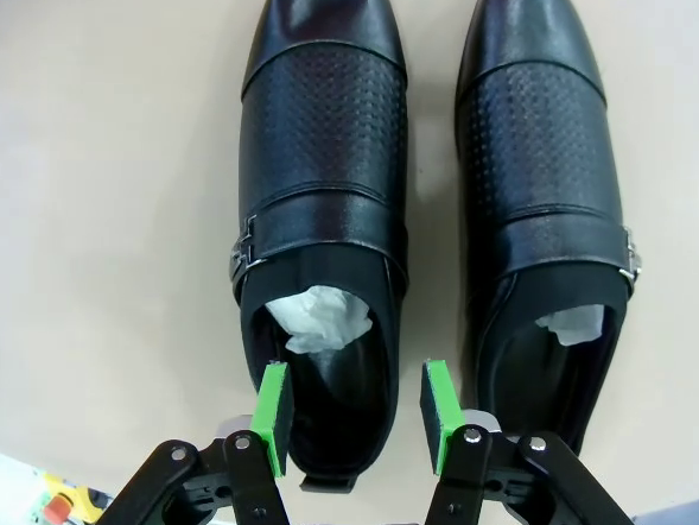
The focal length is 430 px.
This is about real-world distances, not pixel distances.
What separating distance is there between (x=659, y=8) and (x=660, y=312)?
0.686 ft

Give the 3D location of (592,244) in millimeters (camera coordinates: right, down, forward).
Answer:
(99, -8, 156)

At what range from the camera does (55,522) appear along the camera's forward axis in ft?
1.402

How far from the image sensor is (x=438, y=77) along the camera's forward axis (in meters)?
0.221

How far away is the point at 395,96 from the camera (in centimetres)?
19.3

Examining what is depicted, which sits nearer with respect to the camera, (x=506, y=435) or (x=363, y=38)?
(x=506, y=435)

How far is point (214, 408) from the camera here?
0.957 ft

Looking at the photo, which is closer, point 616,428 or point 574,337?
point 574,337

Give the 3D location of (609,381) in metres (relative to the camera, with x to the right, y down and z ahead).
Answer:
(0.188, 0.086, 0.264)

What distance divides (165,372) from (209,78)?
202 millimetres

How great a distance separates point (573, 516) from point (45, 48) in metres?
0.372

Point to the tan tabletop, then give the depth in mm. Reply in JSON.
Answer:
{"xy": [114, 183], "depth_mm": 250}

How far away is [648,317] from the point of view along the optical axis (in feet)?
0.816

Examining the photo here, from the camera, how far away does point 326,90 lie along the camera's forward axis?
17.9cm

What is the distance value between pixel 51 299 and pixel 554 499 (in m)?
0.344

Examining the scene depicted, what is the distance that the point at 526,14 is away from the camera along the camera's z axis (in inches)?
6.81

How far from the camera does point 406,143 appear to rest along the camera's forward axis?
0.202 m

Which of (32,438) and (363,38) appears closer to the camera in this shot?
(363,38)
